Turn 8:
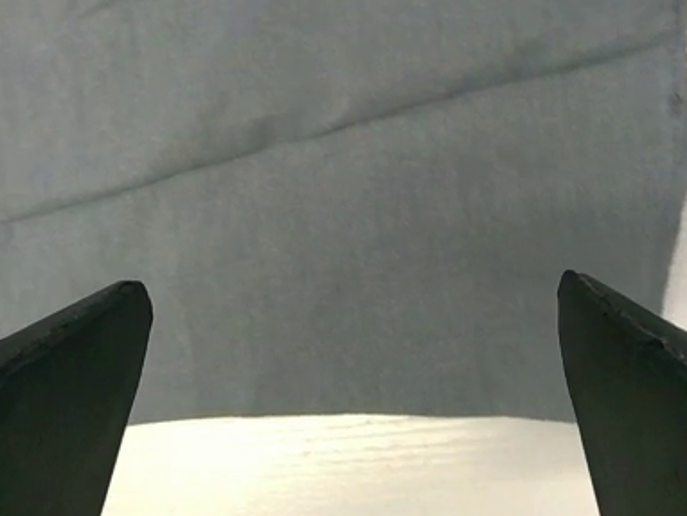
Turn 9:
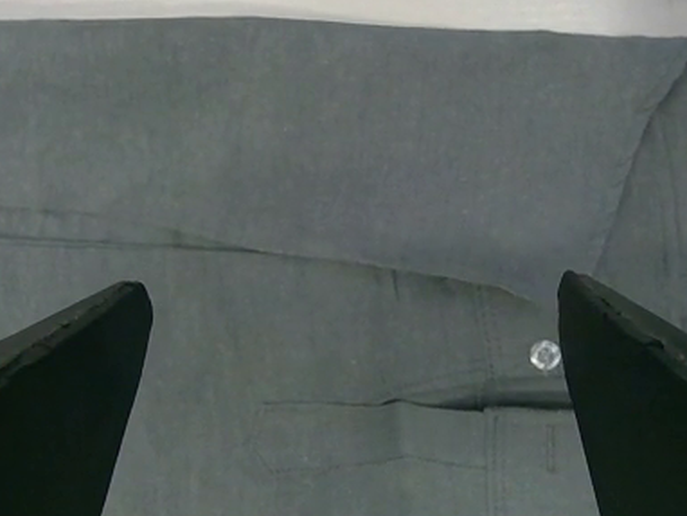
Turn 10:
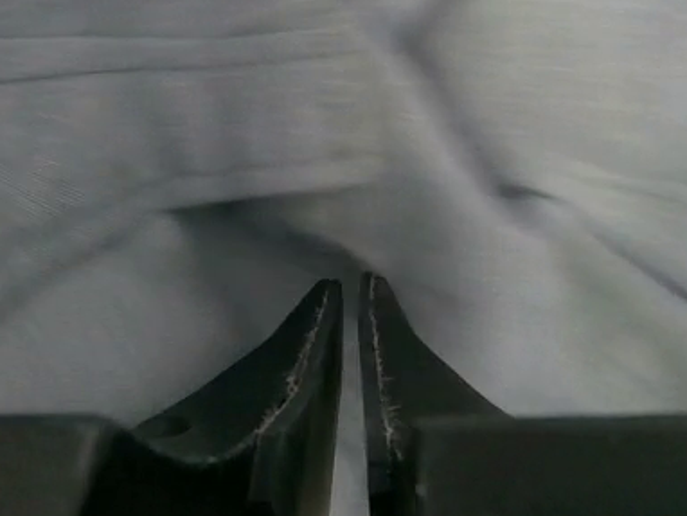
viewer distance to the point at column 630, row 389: 16.7 cm
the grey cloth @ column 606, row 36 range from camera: 13.9 cm
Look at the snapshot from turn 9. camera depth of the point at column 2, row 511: 9.6 cm
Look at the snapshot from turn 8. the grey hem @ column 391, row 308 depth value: 26.0 cm
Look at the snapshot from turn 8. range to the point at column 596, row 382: 12.4 cm
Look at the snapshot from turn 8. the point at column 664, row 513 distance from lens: 9.6 cm
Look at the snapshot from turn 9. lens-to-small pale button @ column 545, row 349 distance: 27.5 cm
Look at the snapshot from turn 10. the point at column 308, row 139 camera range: 16.2 cm
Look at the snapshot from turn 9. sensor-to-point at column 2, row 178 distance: 29.6 cm
